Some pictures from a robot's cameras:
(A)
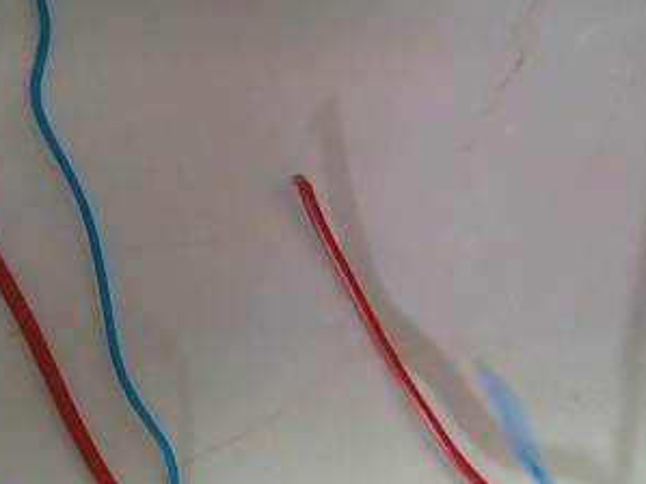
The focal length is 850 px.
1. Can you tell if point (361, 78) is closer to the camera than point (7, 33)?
No
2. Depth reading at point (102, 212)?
18.3 centimetres
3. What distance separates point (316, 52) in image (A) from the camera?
20.2 centimetres
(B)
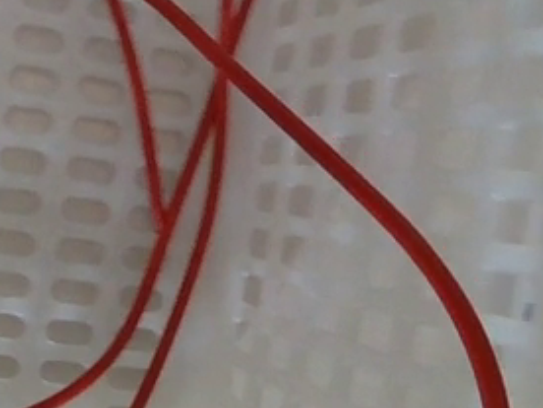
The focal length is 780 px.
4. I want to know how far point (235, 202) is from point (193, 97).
2.7 centimetres
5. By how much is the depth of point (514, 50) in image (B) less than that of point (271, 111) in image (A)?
8.0 centimetres
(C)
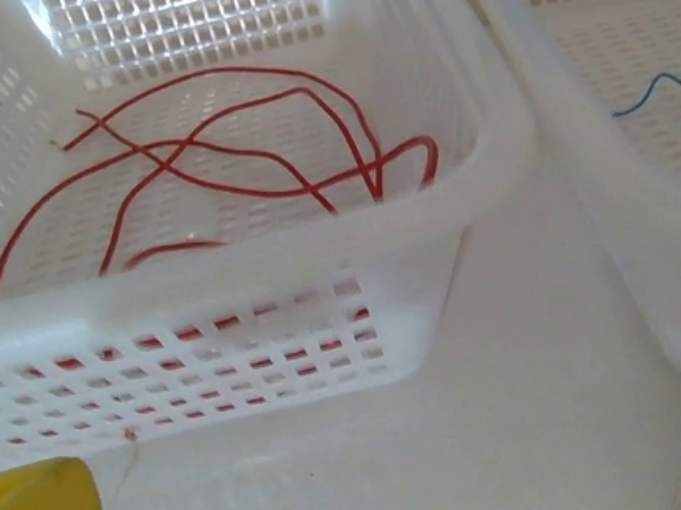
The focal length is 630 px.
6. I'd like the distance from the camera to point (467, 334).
23.1 centimetres
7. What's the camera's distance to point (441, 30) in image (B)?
13.2 centimetres
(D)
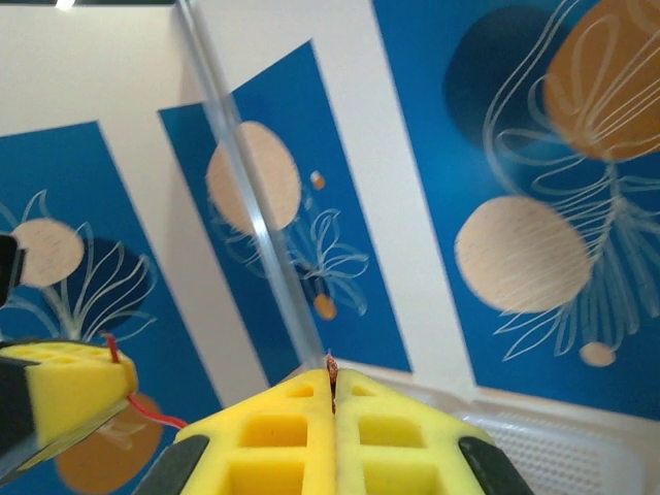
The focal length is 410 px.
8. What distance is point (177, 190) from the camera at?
77.6 centimetres
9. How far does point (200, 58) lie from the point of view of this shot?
79.6 centimetres
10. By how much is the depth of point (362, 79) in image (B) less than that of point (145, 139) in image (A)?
3.8 centimetres
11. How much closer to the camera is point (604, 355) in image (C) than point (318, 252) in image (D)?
61.2 centimetres
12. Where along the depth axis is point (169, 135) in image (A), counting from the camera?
18.8 centimetres
